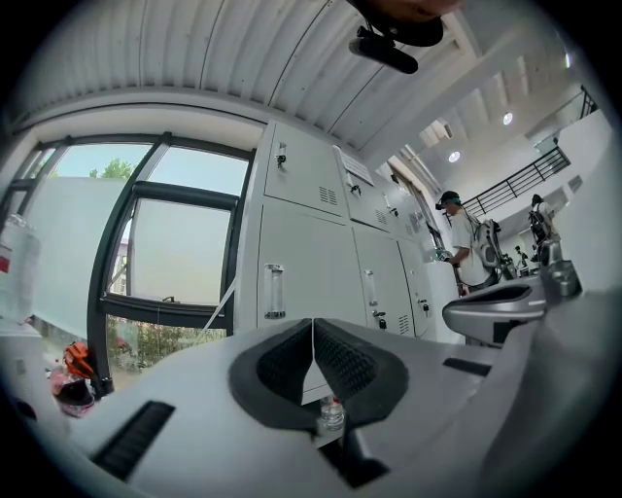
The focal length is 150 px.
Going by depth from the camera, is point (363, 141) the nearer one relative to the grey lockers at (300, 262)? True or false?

False

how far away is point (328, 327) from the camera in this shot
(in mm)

Around 90 millimetres

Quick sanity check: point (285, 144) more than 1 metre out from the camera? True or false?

False

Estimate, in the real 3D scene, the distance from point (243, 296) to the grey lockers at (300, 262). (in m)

Around 0.141 metres

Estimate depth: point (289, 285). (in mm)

Around 297 millimetres

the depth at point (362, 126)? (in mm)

Around 1341 millimetres

